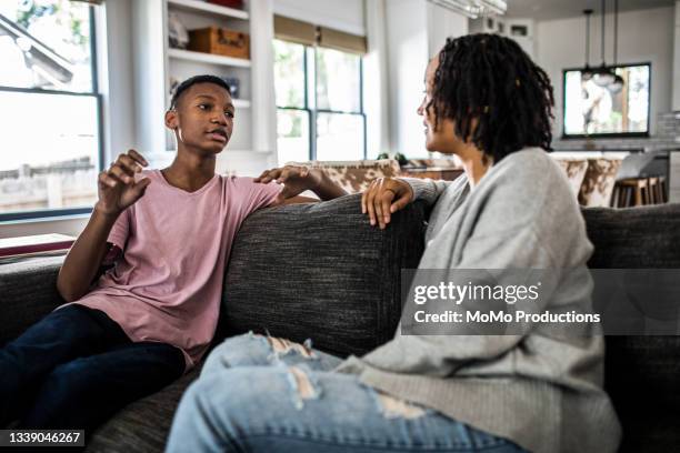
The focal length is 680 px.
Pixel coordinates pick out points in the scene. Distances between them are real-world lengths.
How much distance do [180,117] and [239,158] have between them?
361 cm

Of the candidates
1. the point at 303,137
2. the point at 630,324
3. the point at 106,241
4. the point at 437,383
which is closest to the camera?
the point at 437,383

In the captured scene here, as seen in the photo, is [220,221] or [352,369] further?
[220,221]

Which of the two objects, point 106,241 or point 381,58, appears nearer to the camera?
point 106,241

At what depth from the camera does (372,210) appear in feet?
5.18

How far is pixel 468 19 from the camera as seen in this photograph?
9469 millimetres

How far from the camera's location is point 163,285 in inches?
68.9

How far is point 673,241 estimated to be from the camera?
4.56 ft

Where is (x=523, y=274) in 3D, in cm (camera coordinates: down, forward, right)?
(8, 108, 29)

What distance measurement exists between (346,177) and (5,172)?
7.82ft

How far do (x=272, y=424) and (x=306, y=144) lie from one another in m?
6.42

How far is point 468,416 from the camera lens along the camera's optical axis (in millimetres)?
1014

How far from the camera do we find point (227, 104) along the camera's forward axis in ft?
6.36

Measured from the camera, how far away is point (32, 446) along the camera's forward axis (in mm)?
1317

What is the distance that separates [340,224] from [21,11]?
12.5ft

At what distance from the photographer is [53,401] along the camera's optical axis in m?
1.35

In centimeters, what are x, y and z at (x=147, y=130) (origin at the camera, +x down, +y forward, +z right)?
(-72, 508, -145)

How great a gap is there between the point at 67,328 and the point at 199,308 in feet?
1.13

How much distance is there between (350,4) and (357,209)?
21.8ft

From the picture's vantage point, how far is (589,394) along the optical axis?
1.08 meters

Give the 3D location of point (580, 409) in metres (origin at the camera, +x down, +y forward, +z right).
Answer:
(0.29, 1.08, 0.38)

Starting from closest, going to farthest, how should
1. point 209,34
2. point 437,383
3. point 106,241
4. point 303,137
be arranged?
point 437,383, point 106,241, point 209,34, point 303,137

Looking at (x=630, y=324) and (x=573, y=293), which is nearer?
(x=573, y=293)
